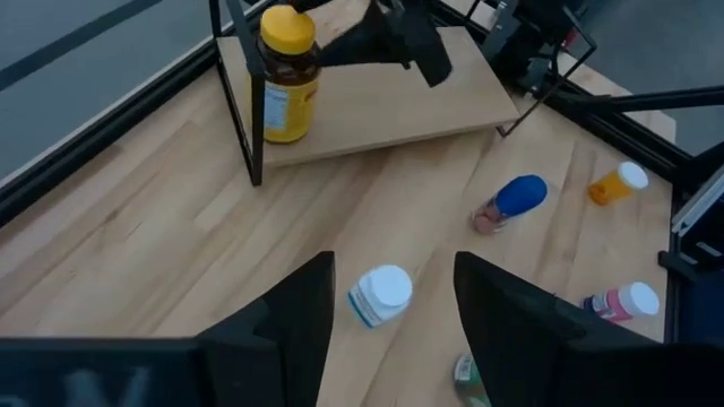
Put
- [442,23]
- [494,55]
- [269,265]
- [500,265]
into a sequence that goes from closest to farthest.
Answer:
[269,265] < [500,265] < [494,55] < [442,23]

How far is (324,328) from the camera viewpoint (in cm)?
9.0

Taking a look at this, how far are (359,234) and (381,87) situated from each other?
206 millimetres

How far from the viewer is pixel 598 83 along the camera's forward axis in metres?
0.720

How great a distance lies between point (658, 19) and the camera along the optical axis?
283.2 cm

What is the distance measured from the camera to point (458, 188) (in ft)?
1.693

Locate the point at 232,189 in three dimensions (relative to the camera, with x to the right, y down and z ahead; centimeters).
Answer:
(-15.4, -2.0, 42.6)

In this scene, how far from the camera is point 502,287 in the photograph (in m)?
0.080

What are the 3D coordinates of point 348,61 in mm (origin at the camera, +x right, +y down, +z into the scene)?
(-13, -118, 297)

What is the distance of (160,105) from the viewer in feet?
1.468

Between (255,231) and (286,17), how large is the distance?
0.221 metres

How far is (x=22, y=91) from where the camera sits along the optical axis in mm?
1323

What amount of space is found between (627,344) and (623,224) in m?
0.631

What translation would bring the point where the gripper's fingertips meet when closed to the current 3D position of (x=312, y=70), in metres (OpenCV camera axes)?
(-0.058, -0.145, 0.228)

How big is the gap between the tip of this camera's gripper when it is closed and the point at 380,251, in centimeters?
33.4

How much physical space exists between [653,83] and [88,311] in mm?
3165

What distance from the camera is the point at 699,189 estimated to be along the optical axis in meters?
0.609

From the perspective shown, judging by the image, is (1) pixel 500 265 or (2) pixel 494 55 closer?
(1) pixel 500 265

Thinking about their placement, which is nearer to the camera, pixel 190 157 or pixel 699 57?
pixel 190 157

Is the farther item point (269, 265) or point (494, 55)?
point (494, 55)

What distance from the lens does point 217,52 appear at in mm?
476

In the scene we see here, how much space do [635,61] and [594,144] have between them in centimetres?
251.2

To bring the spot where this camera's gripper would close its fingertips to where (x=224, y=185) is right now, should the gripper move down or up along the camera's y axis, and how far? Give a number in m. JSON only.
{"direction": "up", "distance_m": 0.043}

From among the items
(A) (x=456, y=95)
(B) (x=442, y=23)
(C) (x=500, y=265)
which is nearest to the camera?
(C) (x=500, y=265)

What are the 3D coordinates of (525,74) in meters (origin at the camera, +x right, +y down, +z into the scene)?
(0.278, -0.229, 0.628)

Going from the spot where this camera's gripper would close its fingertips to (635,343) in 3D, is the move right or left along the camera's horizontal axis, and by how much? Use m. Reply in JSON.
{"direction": "right", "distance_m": 0.033}

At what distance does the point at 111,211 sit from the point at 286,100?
220 mm
